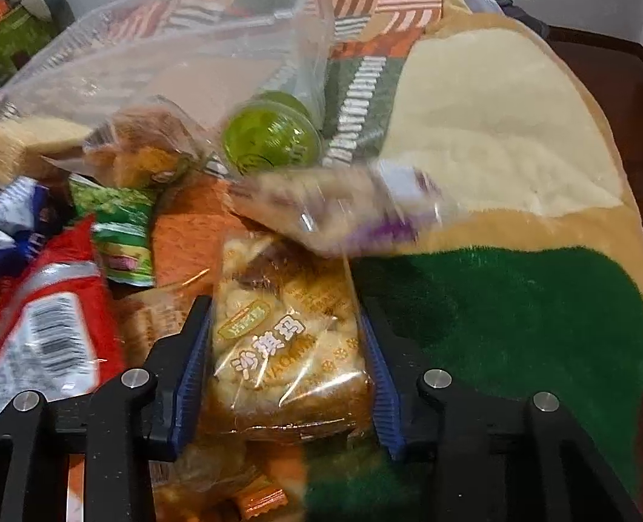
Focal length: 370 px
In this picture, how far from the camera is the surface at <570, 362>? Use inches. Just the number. 4.8
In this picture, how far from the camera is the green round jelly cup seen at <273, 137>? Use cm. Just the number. 18.5
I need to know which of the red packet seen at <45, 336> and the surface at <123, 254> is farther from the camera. surface at <123, 254>
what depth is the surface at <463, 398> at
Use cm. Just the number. 7.5
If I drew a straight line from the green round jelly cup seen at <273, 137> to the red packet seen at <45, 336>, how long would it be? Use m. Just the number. 0.142
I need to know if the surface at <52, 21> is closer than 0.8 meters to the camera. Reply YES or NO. NO.
